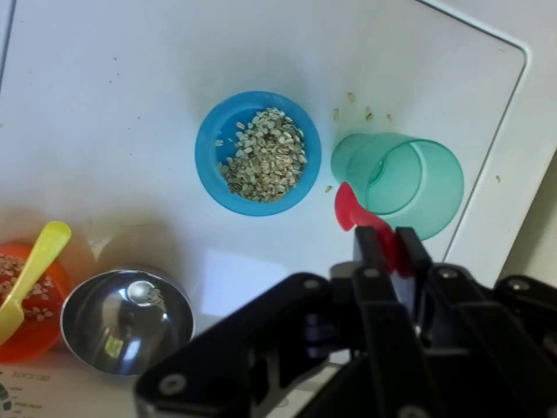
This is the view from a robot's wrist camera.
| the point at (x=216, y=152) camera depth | 44.0cm |
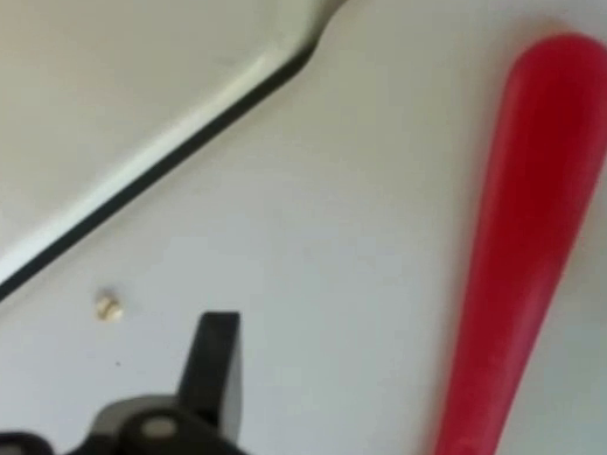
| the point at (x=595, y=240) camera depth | 17.4cm |
